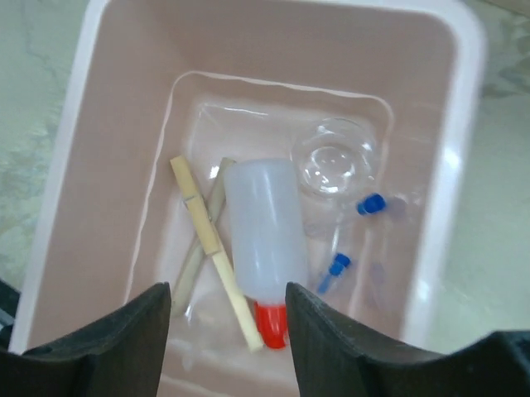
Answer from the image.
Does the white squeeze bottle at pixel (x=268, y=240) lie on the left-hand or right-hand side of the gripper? right
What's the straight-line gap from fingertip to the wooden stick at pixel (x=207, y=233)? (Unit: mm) 170 mm
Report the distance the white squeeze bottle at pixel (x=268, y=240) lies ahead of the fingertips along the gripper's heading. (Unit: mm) 98 mm
